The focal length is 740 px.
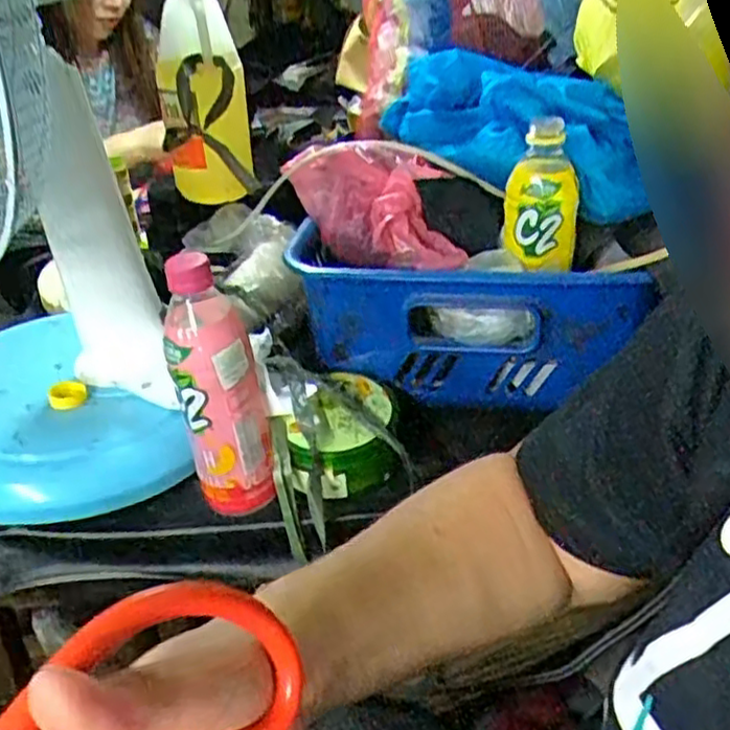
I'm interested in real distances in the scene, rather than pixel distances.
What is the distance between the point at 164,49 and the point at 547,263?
0.456m

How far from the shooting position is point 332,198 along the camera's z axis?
0.654 meters

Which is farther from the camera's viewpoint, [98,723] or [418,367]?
[418,367]

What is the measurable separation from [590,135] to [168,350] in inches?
15.17

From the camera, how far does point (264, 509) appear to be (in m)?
0.584

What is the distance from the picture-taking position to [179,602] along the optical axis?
0.211m

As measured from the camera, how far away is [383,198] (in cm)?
60.8

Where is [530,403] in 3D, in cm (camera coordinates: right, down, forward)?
(14.0, 3.2, 62.1)

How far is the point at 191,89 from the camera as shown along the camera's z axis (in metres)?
0.739

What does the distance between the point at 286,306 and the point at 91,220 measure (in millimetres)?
212

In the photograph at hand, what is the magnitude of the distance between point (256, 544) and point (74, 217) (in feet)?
0.944

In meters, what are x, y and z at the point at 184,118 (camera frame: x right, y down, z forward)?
(-0.188, -0.256, 0.766)

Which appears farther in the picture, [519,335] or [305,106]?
[305,106]

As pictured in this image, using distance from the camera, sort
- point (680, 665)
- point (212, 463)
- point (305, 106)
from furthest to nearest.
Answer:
point (305, 106), point (212, 463), point (680, 665)

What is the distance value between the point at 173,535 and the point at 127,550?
0.037m

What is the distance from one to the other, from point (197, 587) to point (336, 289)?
398mm

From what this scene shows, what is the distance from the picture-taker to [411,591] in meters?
0.319

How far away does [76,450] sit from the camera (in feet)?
1.885

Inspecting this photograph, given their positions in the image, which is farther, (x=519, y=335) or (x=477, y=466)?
(x=519, y=335)

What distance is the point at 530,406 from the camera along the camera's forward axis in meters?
0.623

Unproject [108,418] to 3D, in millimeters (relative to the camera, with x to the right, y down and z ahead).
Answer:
(-213, 45, 612)

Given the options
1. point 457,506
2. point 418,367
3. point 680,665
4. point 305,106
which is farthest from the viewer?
point 305,106

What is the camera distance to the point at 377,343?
0.617 metres
